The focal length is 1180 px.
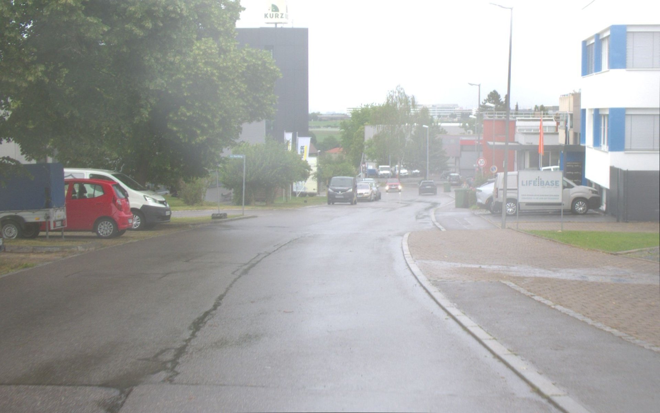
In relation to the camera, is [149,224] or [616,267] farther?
[149,224]

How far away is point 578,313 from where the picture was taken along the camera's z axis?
13.9 meters

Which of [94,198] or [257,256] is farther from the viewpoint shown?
[94,198]

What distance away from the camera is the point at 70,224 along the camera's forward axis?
1108 inches

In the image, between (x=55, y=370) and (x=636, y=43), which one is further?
(x=636, y=43)

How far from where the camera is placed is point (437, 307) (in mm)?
15139

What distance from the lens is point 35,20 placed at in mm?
23470

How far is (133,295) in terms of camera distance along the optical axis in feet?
53.8

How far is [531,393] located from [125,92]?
829 inches

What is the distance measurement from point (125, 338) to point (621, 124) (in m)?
37.4

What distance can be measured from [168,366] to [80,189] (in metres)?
21.2

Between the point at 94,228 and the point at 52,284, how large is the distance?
42.6 feet

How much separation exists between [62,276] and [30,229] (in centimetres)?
803

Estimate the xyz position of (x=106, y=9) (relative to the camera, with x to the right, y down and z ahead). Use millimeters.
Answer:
(-4830, -4164, 25659)

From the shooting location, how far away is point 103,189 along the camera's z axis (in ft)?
99.6

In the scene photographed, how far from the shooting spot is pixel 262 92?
38.9 meters

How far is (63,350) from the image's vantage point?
35.6ft

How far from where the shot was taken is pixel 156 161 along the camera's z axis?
126 ft

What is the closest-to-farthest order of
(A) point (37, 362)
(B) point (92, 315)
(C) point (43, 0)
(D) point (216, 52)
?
(A) point (37, 362)
(B) point (92, 315)
(C) point (43, 0)
(D) point (216, 52)

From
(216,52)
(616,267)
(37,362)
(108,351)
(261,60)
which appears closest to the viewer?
(37,362)

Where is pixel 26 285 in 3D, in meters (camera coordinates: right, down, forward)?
(-4.42, 1.21, 17.29)

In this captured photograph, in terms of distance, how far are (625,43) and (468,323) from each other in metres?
34.6

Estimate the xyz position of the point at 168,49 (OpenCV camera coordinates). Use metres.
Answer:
(-3.40, -3.23, 25.12)
